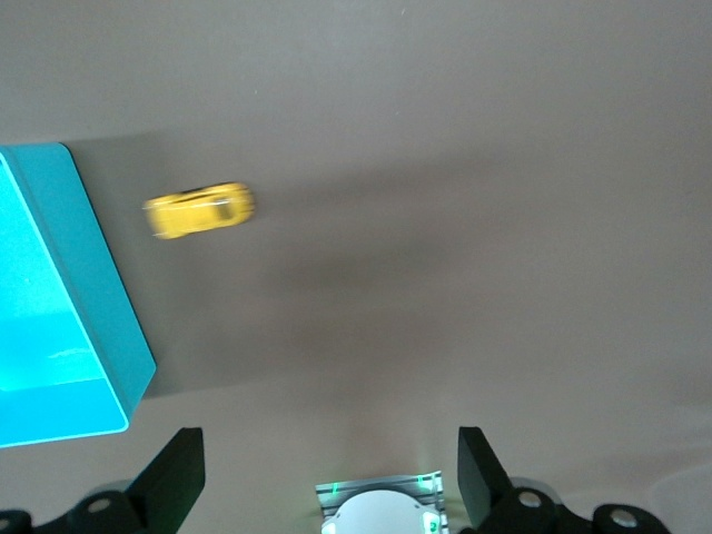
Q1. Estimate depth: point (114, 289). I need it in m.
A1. 0.505m or so.

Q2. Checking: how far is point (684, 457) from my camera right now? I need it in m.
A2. That's 0.640m.

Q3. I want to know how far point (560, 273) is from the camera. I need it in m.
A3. I'd estimate 0.516m.

